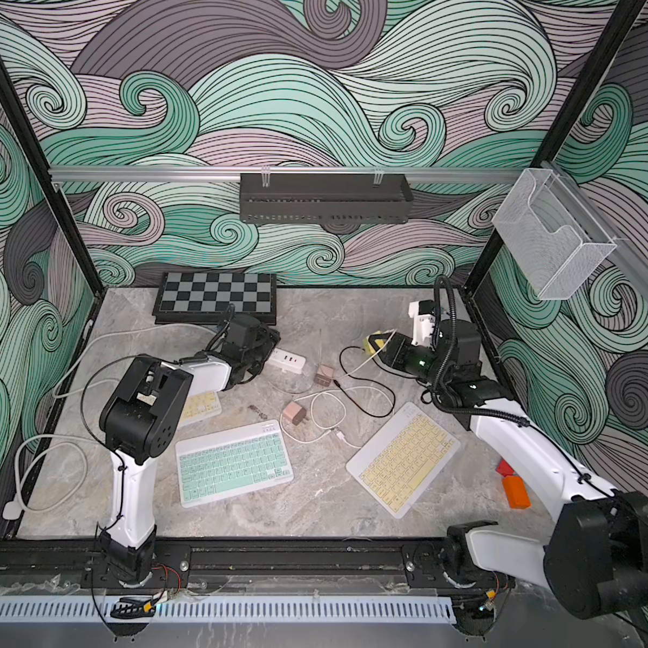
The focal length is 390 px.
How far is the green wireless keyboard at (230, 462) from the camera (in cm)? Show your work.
Opposite edges: (223, 429), (238, 495)
True span ≈ 14.9 cm
Span in pixels = √((238 - 223)² + (495 - 429)²) = 68 px
Depth = focal length × true span / span in pixels = 390 × 14.9 / 68 = 85.5 cm
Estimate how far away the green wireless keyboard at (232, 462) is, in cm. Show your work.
Opposite edges: (177, 475), (286, 450)
True span ≈ 24.9 cm
Span in pixels = √((286 - 177)² + (475 - 450)²) = 112 px
Depth = focal length × true span / span in pixels = 390 × 24.9 / 112 = 86.7 cm
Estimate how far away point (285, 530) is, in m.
0.80
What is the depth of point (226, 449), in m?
0.91
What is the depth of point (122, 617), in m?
0.71
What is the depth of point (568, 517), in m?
0.42
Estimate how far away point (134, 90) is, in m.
0.85
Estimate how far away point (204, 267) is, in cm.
124.3
